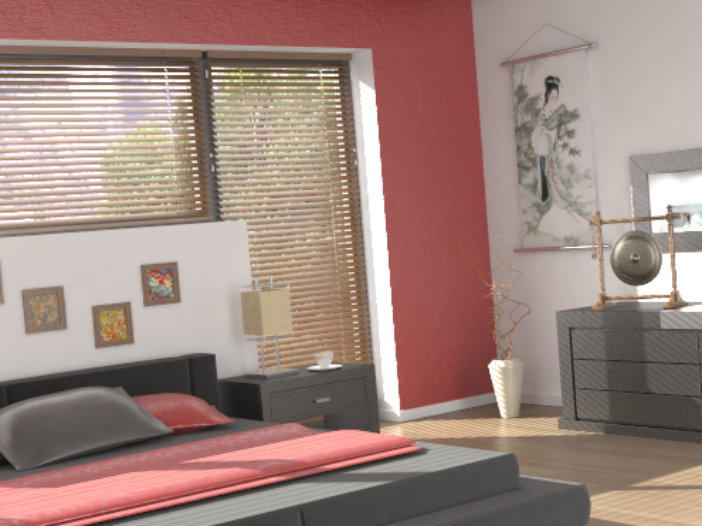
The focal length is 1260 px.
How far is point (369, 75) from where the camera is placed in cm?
709

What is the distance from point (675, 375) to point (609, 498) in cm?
124

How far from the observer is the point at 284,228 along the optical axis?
22.8 feet

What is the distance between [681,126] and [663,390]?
1.39m

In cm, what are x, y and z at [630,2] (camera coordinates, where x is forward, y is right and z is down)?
(665, 145, -136)

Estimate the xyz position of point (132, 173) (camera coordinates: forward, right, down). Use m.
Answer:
(6.30, -1.10, -0.45)

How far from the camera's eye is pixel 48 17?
5.85m

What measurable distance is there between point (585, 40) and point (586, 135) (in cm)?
51

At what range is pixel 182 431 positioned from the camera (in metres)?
5.25

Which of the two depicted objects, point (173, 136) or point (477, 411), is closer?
point (173, 136)

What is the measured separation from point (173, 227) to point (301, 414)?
110 centimetres

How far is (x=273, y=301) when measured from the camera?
610 cm

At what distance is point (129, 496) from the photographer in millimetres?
3787

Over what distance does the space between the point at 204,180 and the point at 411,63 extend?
4.89 feet

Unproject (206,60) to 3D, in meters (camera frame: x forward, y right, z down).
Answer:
(6.62, -0.76, -1.06)

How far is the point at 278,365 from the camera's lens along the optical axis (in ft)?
20.4

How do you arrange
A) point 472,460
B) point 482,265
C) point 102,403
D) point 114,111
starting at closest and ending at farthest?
point 472,460 < point 102,403 < point 114,111 < point 482,265

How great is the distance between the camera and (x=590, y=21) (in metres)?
6.86

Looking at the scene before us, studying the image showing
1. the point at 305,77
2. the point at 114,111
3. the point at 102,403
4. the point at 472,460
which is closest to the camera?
the point at 472,460

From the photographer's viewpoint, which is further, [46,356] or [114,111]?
[114,111]

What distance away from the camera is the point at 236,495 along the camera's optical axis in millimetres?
3920

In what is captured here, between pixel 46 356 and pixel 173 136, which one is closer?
pixel 46 356

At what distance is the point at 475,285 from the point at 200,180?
190 cm
